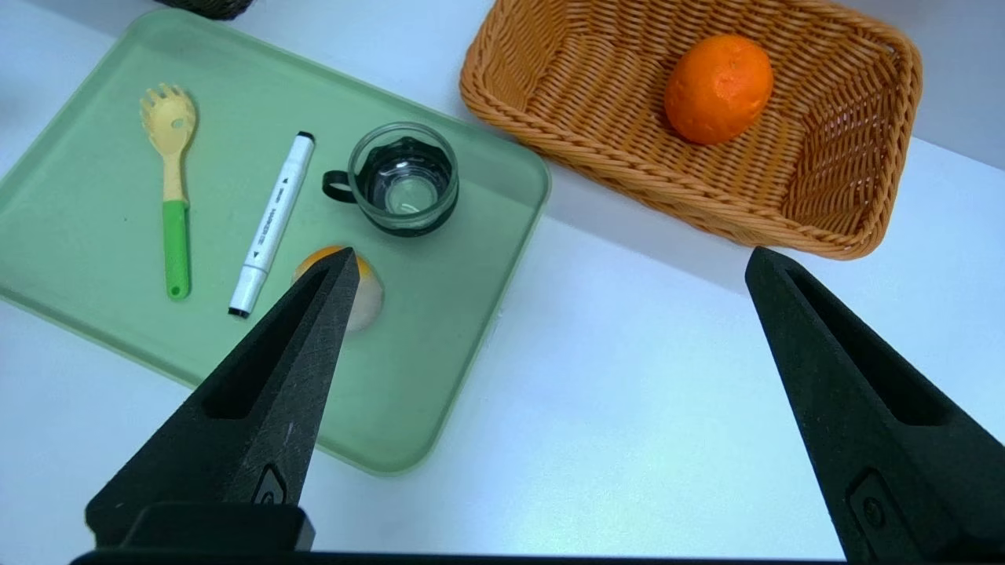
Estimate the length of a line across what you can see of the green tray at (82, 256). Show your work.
Physical size: about 38.1 cm
Opposite edges: (52, 122), (487, 328)
Size in the image = sqrt((487 - 52)^2 + (328 - 122)^2) = 481 px
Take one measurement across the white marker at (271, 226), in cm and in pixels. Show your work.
Physical size: about 15.1 cm
Opposite edges: (237, 314), (308, 132)
Size in the image = sqrt((308 - 237)^2 + (314 - 132)^2) = 195 px
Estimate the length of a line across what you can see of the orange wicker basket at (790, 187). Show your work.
Physical size: about 29.9 cm
Opposite edges: (471, 47), (905, 151)
Size in the image = sqrt((905 - 471)^2 + (151 - 47)^2) = 446 px
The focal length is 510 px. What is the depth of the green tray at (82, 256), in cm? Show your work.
Depth = focal length * physical size / size in the image = 510 * 38.1 / 481 = 40.4 cm
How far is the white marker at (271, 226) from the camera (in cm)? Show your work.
Depth = focal length * physical size / size in the image = 510 * 15.1 / 195 = 39.5 cm
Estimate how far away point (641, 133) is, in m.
0.42
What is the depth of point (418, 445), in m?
0.35
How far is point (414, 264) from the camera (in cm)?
38.8
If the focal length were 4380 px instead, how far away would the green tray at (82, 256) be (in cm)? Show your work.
Depth = focal length * physical size / size in the image = 4380 * 38.1 / 481 = 346.9 cm
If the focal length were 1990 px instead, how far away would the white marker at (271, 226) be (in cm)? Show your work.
Depth = focal length * physical size / size in the image = 1990 * 15.1 / 195 = 154.1 cm
